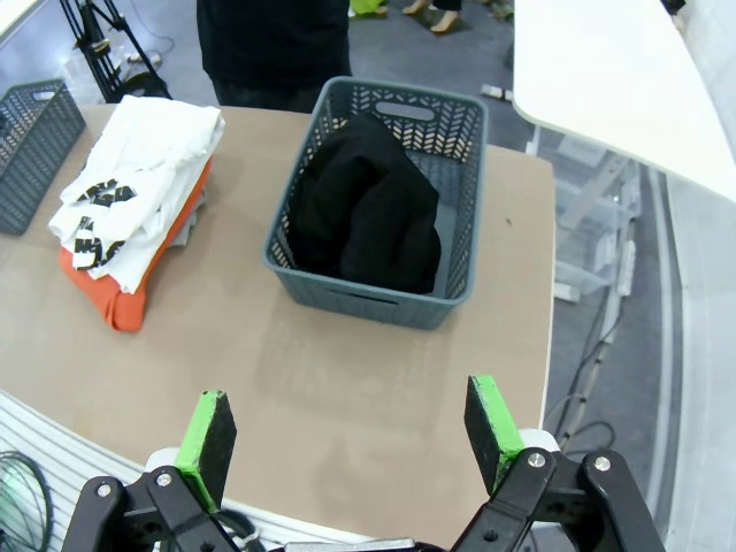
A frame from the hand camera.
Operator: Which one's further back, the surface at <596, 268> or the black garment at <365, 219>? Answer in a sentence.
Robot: The surface at <596, 268> sits farther back.
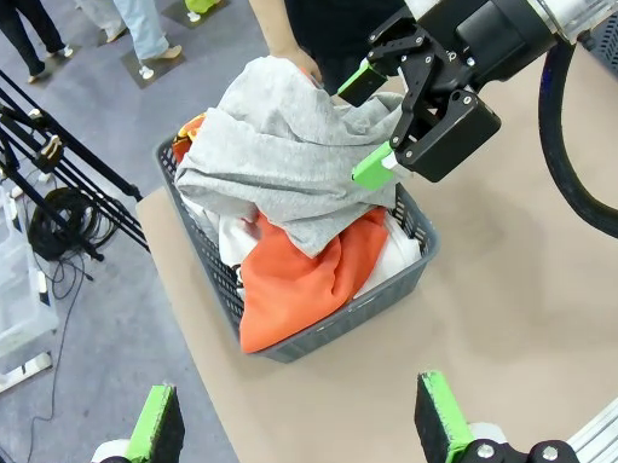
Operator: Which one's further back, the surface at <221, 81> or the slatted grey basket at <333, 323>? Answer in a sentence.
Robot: The surface at <221, 81> sits farther back.
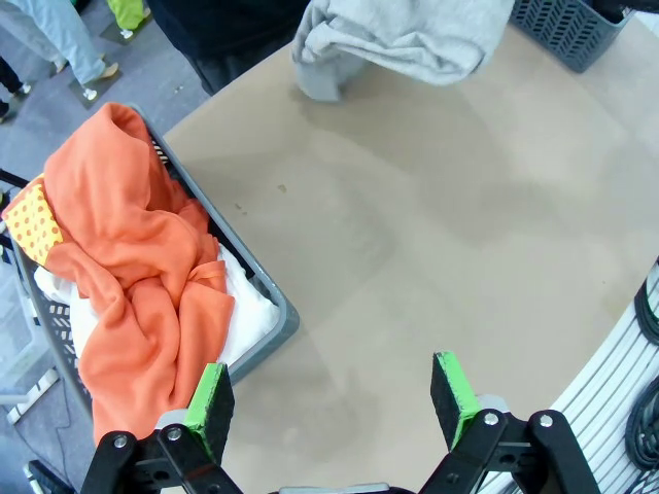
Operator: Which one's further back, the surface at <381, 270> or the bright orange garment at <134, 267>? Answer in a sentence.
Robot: The surface at <381, 270> sits farther back.
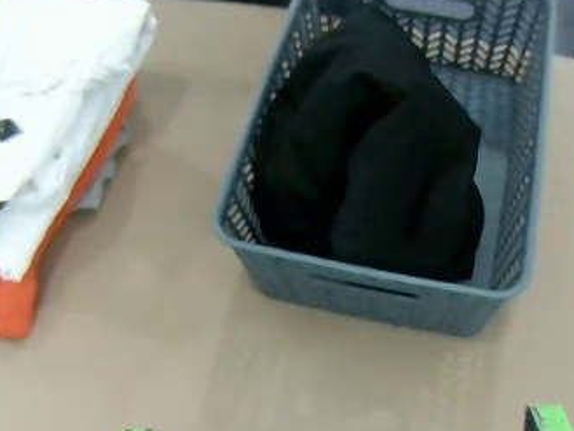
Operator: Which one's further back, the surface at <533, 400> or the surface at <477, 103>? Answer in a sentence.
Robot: The surface at <477, 103> sits farther back.
